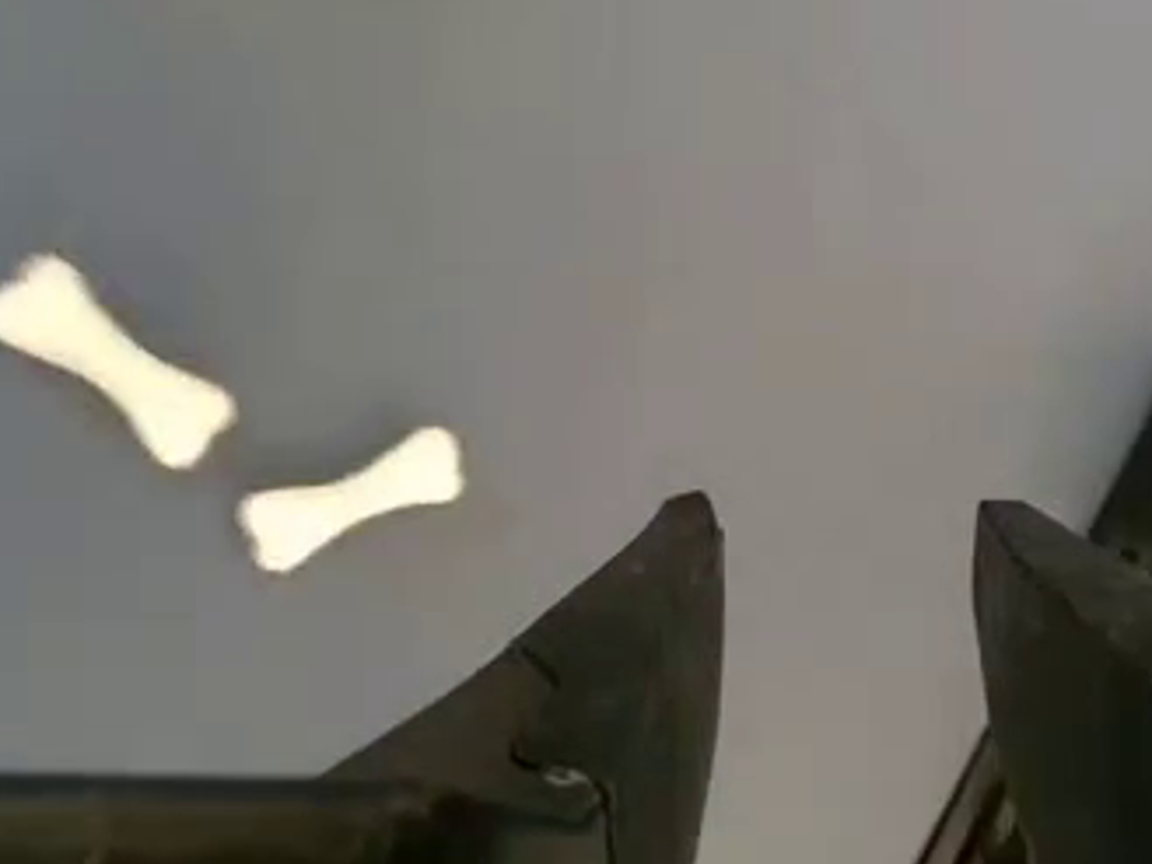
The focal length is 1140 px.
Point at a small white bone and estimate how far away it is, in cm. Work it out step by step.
Location: (43, 316)
Endpoints: (7, 282), (208, 446)
Apparent size = sqrt((208 - 7)**2 + (446 - 282)**2) = 259 px
True size ~ 2.5 cm
Depth = focal length * true size / apparent size = 1140 * 2.5 / 259 = 11.0 cm
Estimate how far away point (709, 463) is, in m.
0.168
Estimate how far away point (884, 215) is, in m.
0.181
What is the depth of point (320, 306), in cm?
13.1
